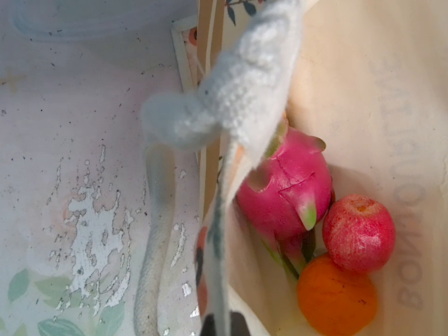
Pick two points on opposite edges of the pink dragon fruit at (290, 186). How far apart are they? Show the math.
Physical size ≈ 8.5 cm
Opposite edges: (261, 235), (320, 139)
Size in pixels = √((320 − 261)² + (235 − 139)²) = 113 px
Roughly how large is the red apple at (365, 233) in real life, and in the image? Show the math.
Physical size ≈ 5.7 cm
Opposite edges: (322, 229), (395, 237)
Size in pixels = √((395 − 322)² + (237 − 229)²) = 73 px
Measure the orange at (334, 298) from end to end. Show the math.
Physical size ≈ 6.0 cm
Opposite edges: (299, 280), (372, 319)
Size in pixels = √((372 − 299)² + (319 − 280)²) = 83 px
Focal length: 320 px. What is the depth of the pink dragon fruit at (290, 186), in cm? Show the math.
Distance = focal length × physical size / size in pixels = 320 × 8.5 / 113 = 24.1 cm
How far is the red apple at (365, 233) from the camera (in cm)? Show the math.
Distance = focal length × physical size / size in pixels = 320 × 5.7 / 73 = 25.0 cm
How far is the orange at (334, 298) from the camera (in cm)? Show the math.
Distance = focal length × physical size / size in pixels = 320 × 6.0 / 83 = 23.1 cm
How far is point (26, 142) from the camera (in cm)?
29.9
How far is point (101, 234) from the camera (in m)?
0.309
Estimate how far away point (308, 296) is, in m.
0.244
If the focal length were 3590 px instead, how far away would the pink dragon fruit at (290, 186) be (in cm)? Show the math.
Distance = focal length × physical size / size in pixels = 3590 × 8.5 / 113 = 270.0 cm
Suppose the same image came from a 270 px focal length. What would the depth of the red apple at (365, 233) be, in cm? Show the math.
Distance = focal length × physical size / size in pixels = 270 × 5.7 / 73 = 21.1 cm
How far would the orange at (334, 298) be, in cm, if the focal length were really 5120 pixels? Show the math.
Distance = focal length × physical size / size in pixels = 5120 × 6.0 / 83 = 370.1 cm
